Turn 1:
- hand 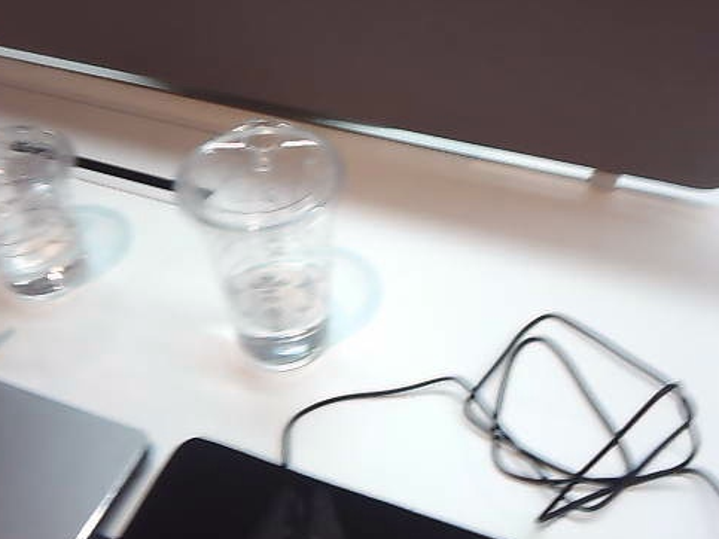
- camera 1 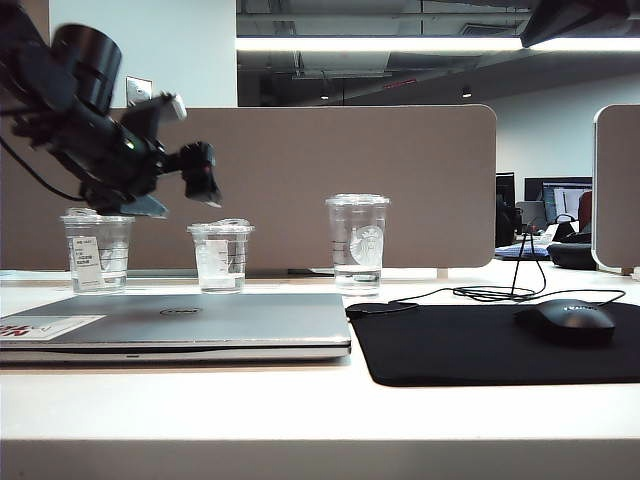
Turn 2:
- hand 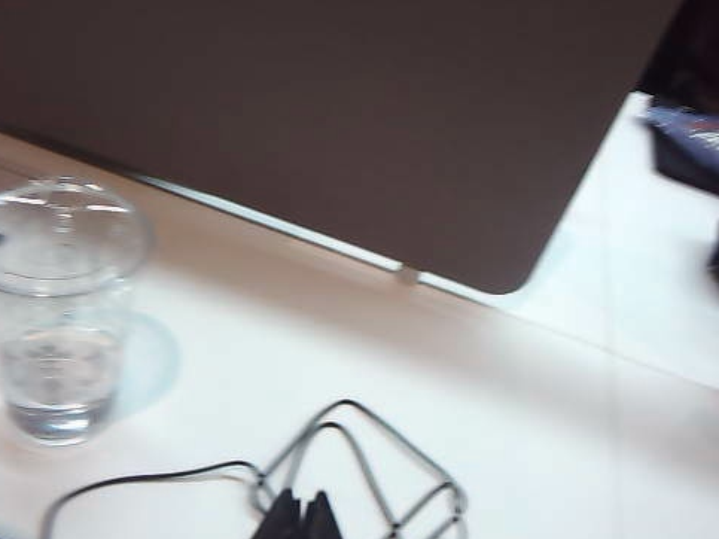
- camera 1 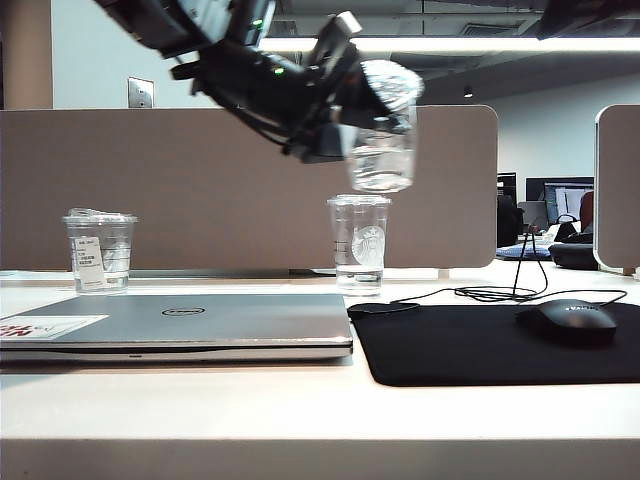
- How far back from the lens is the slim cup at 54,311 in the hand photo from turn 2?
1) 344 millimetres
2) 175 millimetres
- 1
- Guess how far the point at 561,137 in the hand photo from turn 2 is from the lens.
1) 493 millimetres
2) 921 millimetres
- 1
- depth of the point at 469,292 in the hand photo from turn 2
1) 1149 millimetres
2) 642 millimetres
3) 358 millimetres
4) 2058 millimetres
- 2
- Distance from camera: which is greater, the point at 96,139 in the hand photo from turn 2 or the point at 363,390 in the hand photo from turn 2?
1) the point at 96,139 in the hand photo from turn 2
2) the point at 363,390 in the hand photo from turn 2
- 1
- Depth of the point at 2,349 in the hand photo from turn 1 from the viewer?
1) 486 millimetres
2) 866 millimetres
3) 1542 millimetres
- 1
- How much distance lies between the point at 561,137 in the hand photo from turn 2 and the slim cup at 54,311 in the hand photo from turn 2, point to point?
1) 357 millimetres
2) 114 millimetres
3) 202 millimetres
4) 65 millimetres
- 1
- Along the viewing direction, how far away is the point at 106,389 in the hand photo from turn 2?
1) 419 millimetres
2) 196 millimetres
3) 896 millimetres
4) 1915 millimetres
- 1
